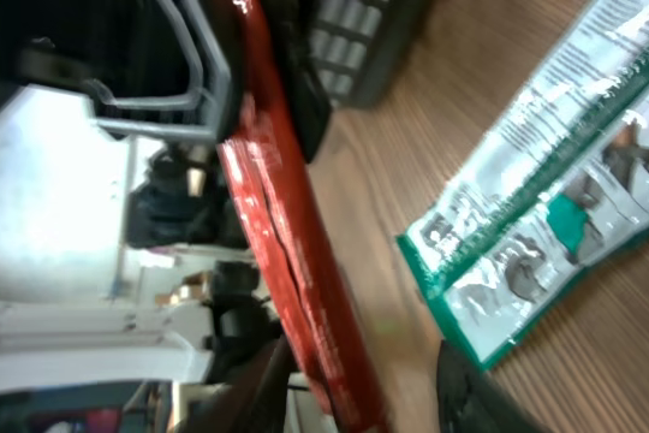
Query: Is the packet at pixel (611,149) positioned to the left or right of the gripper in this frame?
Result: right
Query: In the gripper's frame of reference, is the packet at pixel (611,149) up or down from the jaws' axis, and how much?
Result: up: 1.4 cm
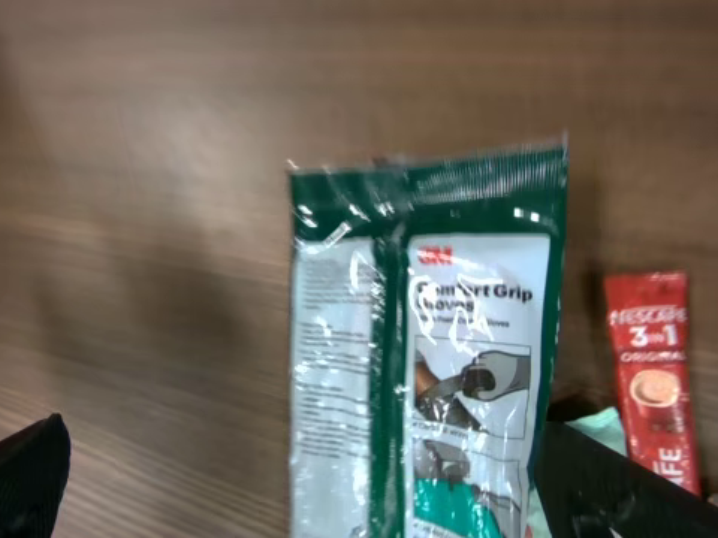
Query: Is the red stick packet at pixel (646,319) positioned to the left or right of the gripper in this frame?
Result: right
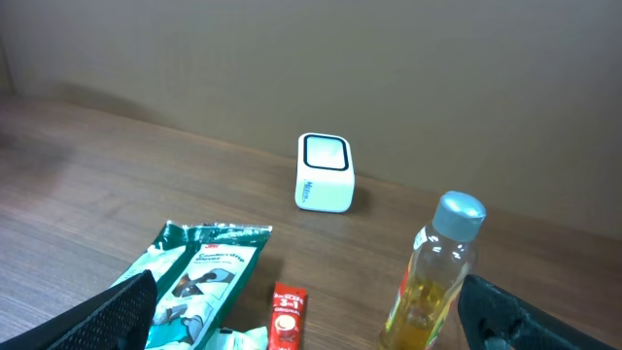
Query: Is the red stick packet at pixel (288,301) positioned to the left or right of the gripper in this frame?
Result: left
